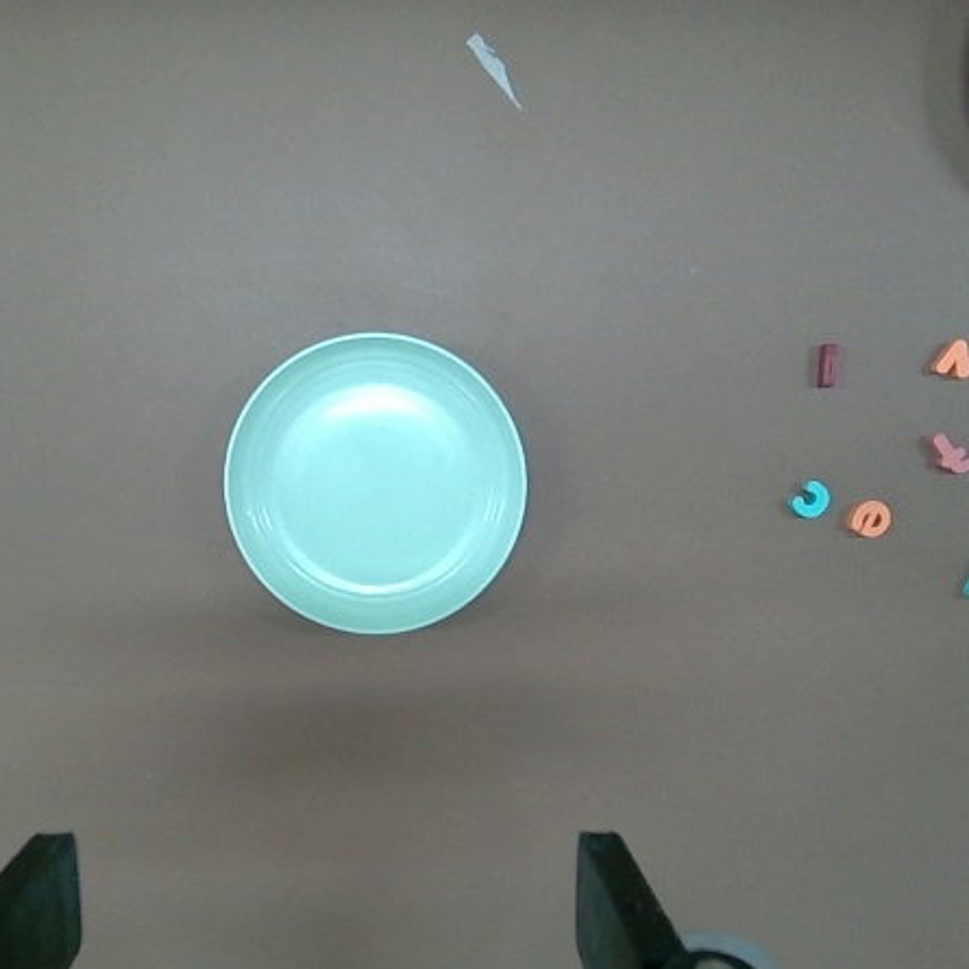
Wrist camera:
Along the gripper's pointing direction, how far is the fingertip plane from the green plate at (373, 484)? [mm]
414 mm.

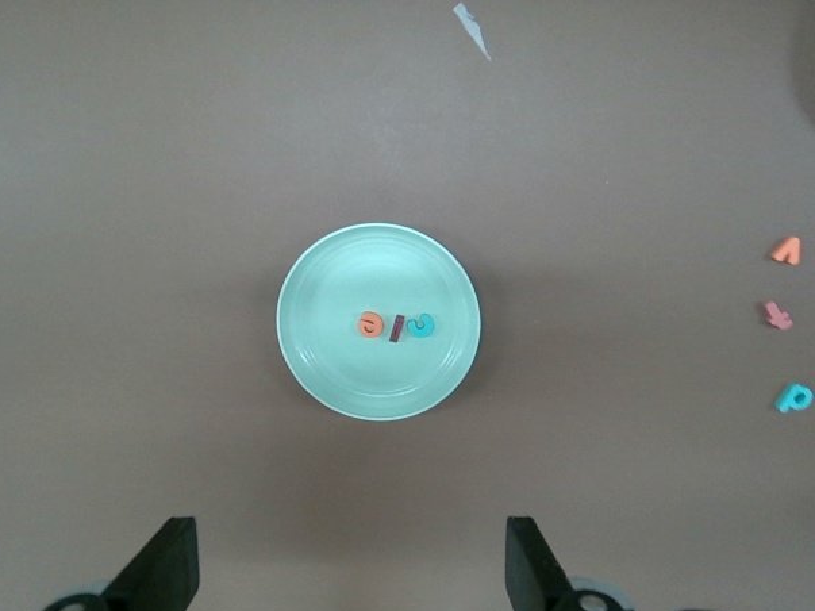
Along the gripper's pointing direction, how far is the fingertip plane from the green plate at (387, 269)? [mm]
357 mm.

